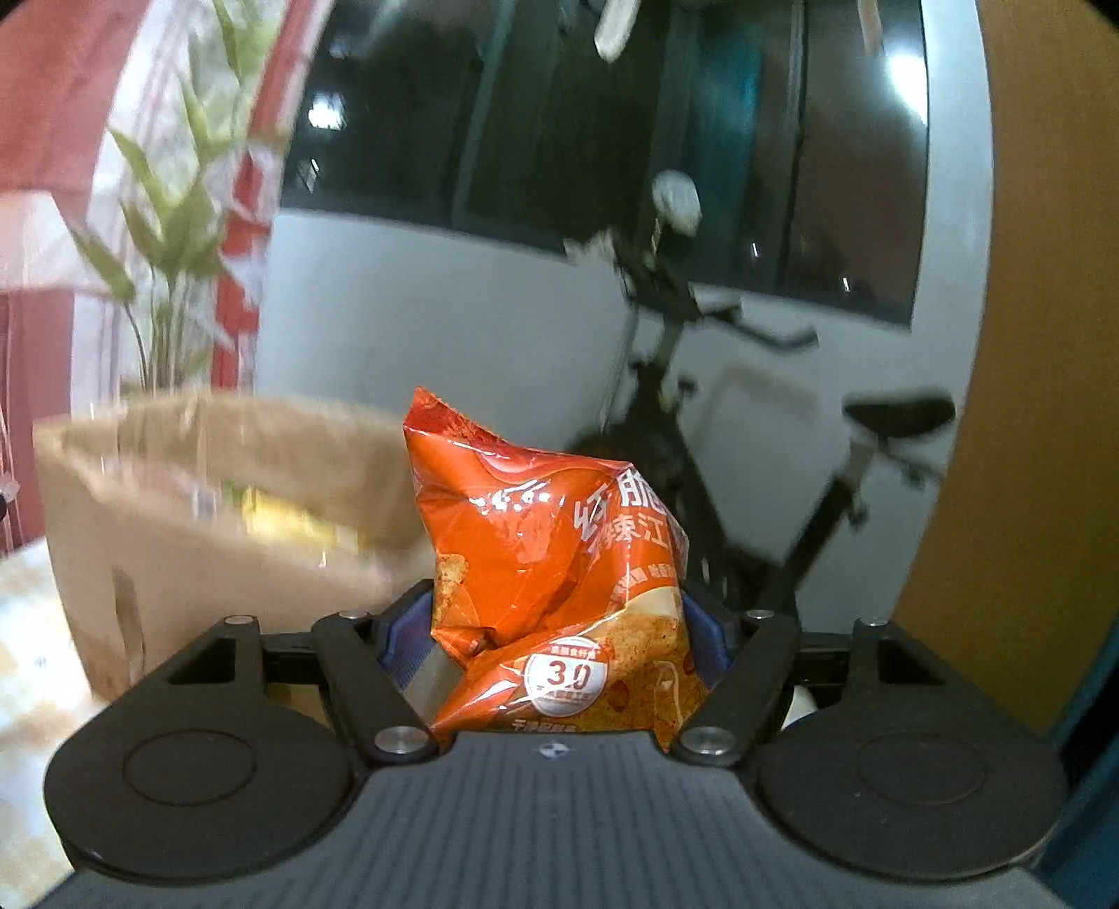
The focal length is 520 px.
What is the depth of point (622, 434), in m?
1.338
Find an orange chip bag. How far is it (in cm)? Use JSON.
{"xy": [552, 559], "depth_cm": 11.9}
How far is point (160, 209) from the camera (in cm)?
50.1
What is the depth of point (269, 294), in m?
0.979
